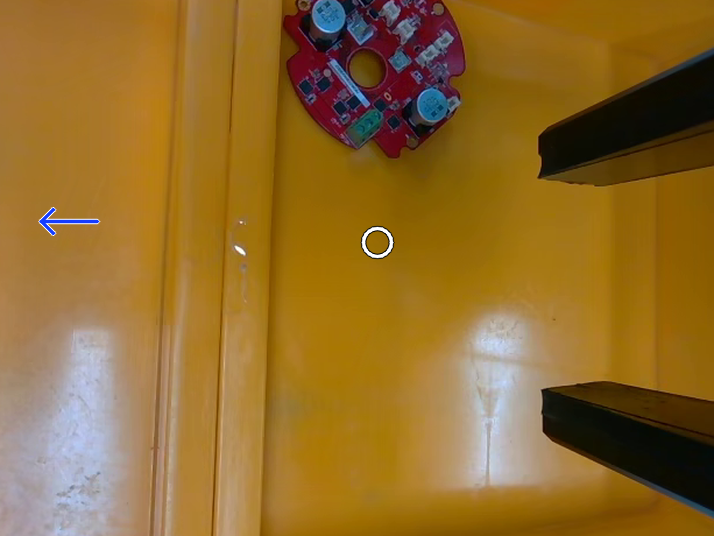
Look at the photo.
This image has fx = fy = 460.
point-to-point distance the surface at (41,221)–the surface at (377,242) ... 151 millimeters.
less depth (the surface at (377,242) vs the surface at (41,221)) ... The surface at (41,221).
